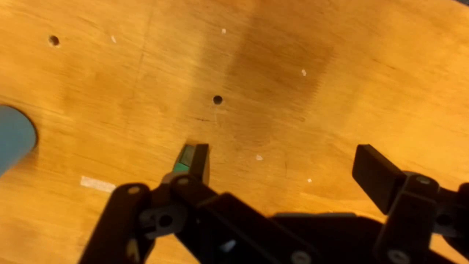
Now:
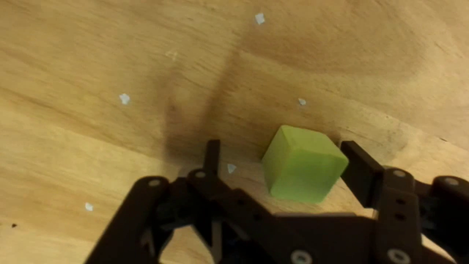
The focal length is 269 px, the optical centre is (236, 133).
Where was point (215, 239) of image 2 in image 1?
on the gripper
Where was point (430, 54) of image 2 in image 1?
hidden
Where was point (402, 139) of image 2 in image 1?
hidden
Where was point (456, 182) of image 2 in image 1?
on the gripper
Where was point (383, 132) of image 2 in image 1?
hidden
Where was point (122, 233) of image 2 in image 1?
on the gripper
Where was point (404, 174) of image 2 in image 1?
on the gripper
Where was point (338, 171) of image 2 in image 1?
moved
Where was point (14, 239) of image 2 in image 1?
out of view
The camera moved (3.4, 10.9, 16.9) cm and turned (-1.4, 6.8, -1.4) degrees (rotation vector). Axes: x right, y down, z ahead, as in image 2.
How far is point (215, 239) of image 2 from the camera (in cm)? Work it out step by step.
Same point in image 1: it moves with the camera, so can't triangulate
Estimated depth ≈ 10.1 cm
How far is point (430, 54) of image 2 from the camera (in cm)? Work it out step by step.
Same point in image 1: hidden, so can't triangulate
Estimated depth ≈ 14.7 cm
